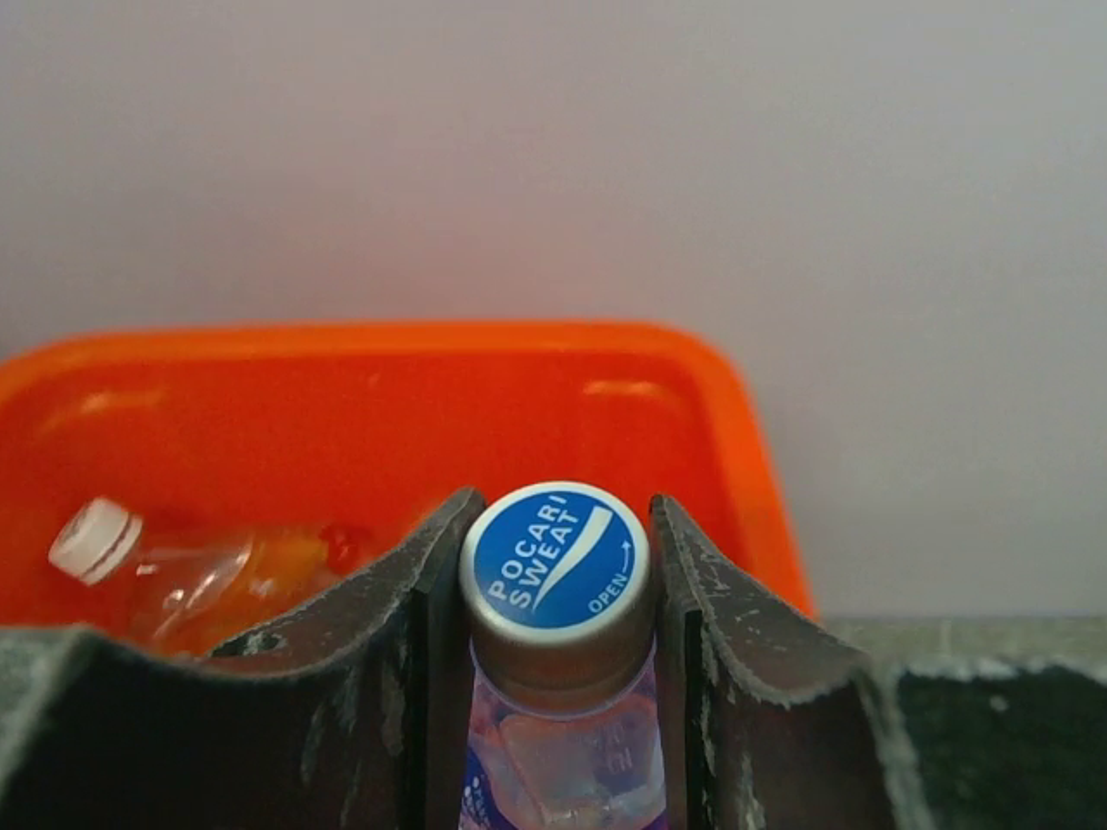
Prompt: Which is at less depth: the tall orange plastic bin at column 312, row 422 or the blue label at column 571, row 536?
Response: The blue label

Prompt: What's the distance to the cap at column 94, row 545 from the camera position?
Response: Approximately 29.2 cm

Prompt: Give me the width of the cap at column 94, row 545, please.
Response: Approximately 2.5 cm

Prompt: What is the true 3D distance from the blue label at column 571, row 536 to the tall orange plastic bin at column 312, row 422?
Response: Approximately 24.0 cm

